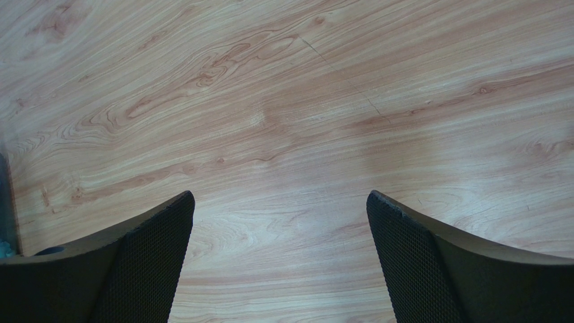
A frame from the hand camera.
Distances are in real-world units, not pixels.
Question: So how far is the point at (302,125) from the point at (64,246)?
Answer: 23.5 centimetres or so.

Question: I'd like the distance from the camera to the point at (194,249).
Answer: The camera is 35.3 centimetres from the point at (194,249).

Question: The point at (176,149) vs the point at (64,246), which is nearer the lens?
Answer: It looks like the point at (64,246) is nearer.

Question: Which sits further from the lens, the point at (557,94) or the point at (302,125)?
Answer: The point at (302,125) is further.

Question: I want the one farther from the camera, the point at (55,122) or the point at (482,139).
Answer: The more distant is the point at (55,122).

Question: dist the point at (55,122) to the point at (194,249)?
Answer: Straight line: 33.6 centimetres.

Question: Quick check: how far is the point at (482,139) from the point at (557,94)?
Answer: About 5.6 centimetres, straight-line.

